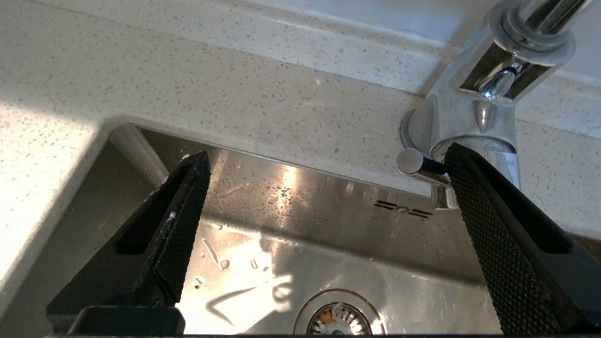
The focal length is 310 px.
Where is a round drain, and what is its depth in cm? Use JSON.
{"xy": [336, 313], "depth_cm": 37.7}
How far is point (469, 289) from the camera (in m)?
0.41
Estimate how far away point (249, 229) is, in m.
0.40
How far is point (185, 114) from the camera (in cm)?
27.1
